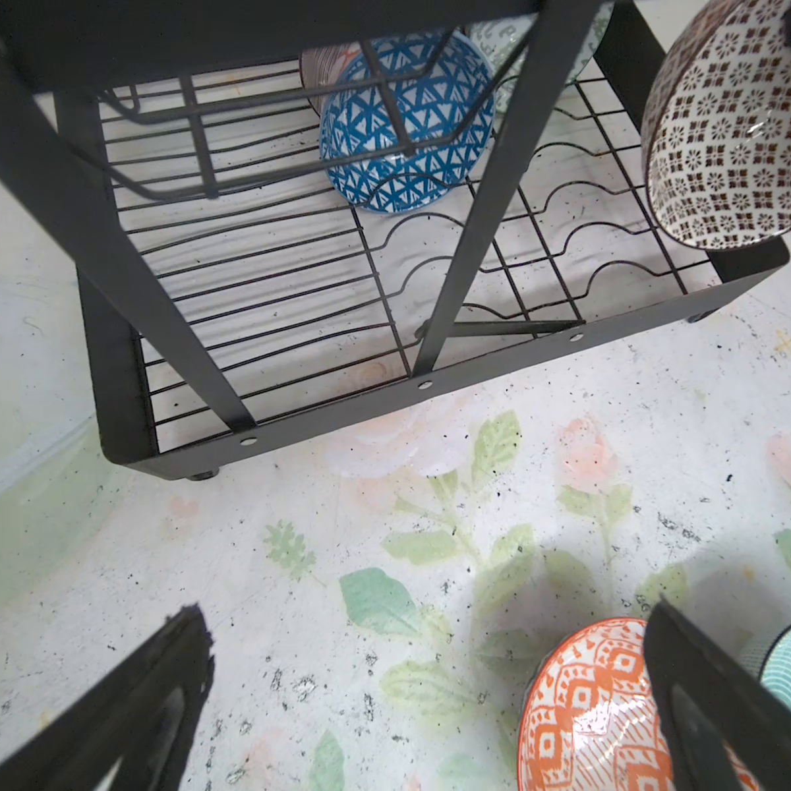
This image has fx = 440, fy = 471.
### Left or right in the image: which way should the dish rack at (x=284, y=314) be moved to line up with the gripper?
right

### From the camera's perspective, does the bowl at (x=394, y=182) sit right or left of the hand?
left

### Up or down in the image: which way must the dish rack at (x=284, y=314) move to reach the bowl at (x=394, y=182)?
up

